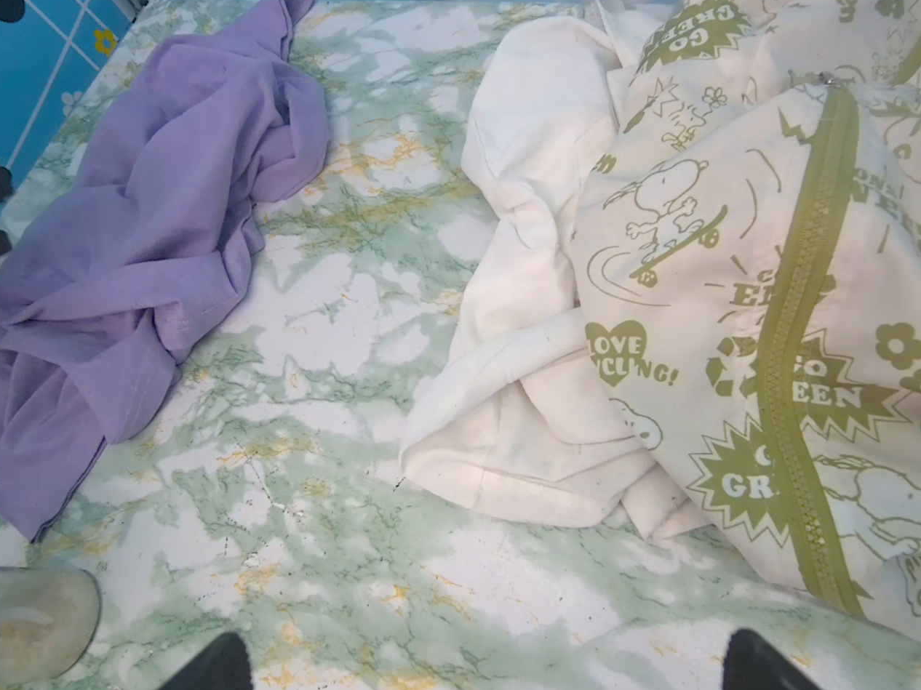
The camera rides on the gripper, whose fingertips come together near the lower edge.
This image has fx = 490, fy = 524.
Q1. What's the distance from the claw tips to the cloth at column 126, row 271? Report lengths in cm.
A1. approx 40.9 centimeters

